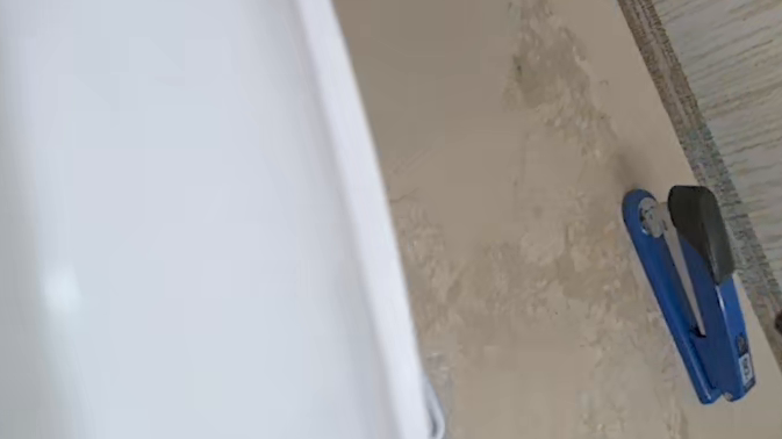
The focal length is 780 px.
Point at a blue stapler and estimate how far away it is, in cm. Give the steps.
Pixel: (696, 301)
Endpoints: (667, 200), (742, 395)
Size in the image = sqrt((742 - 667)^2 + (395 - 200)^2) = 209 px
Actual size ≈ 14.1 cm
Distance = focal length * actual size / size in the image = 780 * 14.1 / 209 = 52.6 cm
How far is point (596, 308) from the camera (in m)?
0.547
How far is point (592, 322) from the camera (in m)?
0.541
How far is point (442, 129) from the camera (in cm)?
51.1
